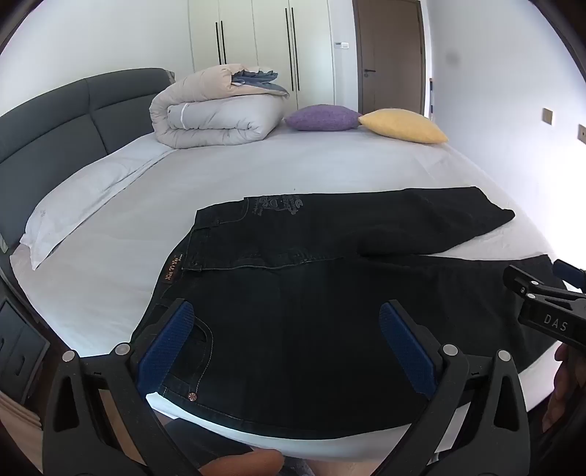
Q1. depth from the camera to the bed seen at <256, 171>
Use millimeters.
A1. 827 mm

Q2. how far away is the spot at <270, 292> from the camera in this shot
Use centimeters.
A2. 39.3 cm

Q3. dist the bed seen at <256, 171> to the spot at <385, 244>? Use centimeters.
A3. 56.4 cm

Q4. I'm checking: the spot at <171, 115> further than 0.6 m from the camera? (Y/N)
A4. Y

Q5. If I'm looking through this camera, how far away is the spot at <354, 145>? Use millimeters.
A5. 991 mm

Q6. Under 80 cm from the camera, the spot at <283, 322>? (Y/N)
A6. Y

